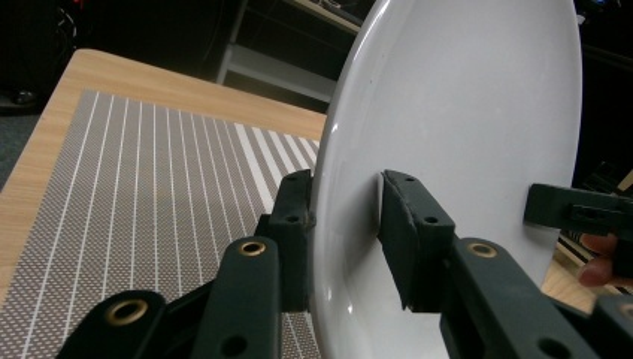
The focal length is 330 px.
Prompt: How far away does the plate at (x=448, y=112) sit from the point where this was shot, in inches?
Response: 5.2 in

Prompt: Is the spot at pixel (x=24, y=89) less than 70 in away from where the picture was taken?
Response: Yes

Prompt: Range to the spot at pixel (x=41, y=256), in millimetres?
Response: 173 mm

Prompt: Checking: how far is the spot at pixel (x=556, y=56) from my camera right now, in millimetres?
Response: 170 mm

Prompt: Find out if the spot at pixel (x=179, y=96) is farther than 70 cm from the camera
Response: No

